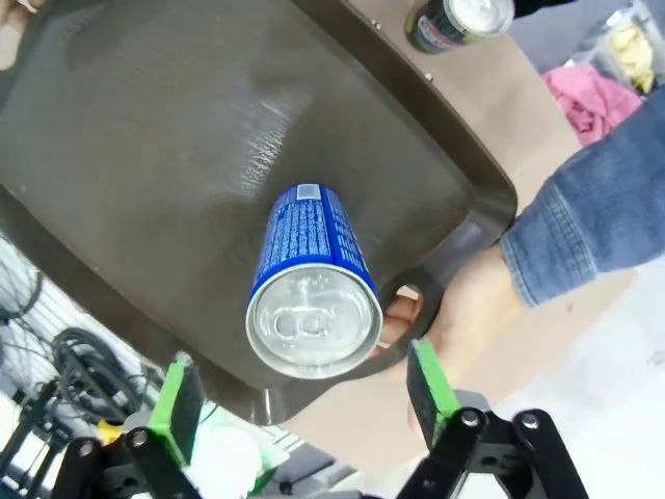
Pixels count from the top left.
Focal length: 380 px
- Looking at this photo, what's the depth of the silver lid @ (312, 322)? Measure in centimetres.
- 14.6 centimetres
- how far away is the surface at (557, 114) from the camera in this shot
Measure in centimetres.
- 39.0 centimetres
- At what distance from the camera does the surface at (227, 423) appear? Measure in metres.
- 0.732 metres
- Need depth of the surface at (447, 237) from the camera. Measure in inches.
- 10.9 inches
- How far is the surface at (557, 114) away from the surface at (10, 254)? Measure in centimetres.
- 95.6 centimetres
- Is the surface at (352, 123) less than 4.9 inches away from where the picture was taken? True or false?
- false
